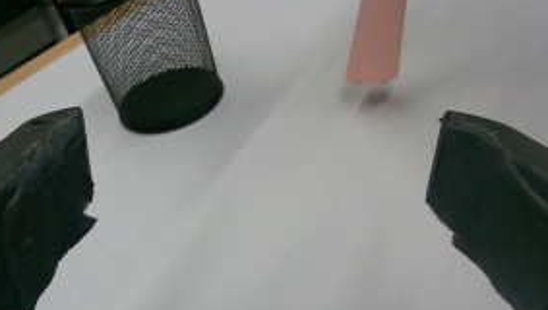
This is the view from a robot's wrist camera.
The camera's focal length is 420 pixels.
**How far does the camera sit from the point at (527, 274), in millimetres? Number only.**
79

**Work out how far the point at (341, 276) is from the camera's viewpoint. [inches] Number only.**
7.2

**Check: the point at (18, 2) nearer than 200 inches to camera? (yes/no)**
Yes

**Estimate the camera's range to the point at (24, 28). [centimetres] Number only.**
162.2

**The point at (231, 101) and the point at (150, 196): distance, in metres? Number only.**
0.101

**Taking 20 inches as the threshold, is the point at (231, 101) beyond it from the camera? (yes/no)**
No

